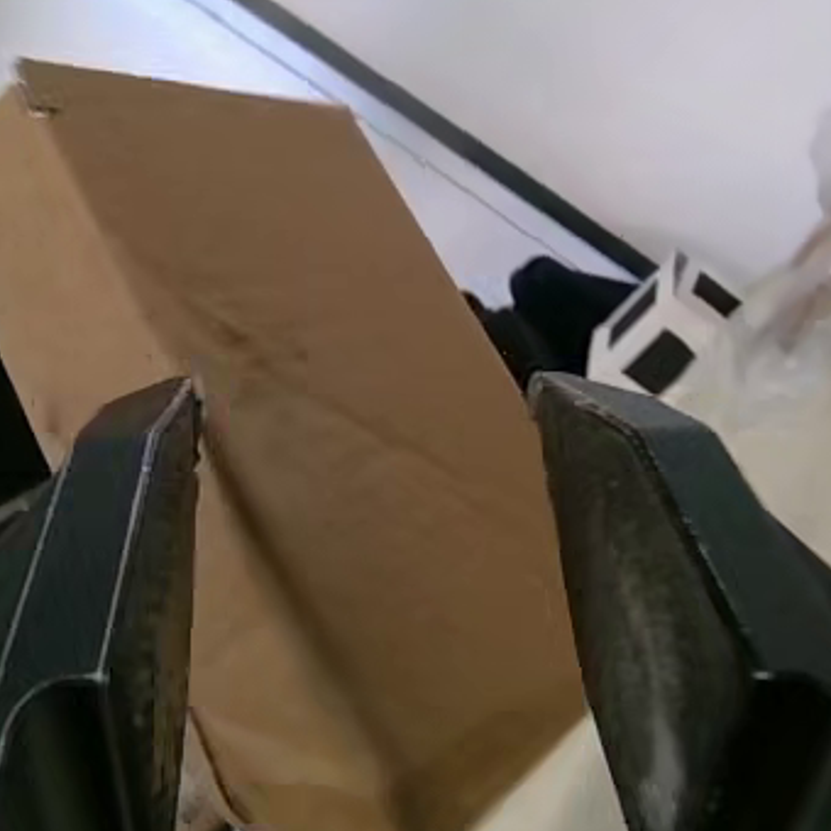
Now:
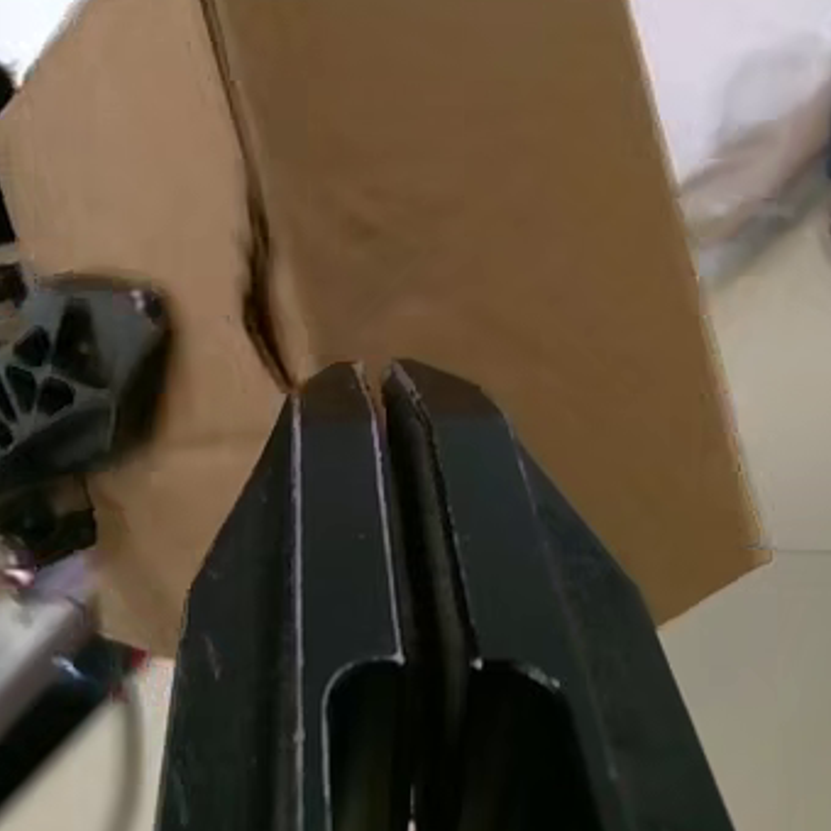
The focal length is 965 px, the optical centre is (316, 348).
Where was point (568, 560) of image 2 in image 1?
on the gripper
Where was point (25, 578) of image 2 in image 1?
hidden
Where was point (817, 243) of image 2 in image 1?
out of view
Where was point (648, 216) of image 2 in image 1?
moved
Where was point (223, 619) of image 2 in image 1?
on the gripper
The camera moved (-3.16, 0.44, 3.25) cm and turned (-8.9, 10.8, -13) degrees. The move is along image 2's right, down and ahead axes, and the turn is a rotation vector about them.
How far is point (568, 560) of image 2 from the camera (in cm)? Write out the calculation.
Match in image 1: it moves with the camera, so can't triangulate
Depth by eye ≈ 6.7 cm
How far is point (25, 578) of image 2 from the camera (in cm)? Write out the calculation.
Match in image 1: hidden, so can't triangulate
Depth by eye ≈ 19.6 cm
